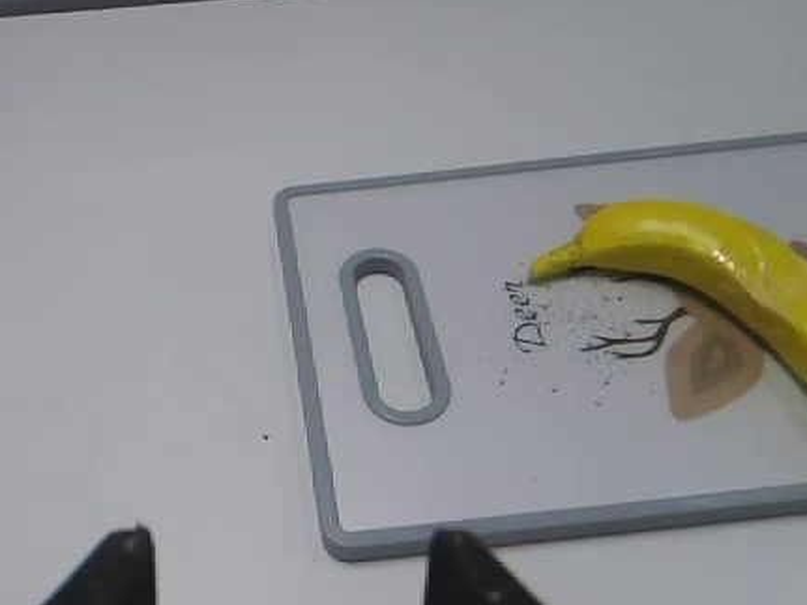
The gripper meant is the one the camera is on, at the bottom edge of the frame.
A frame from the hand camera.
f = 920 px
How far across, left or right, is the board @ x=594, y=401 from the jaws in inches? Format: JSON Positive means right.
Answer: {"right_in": 5.5}
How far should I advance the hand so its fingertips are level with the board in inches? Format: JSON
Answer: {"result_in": 10.9}
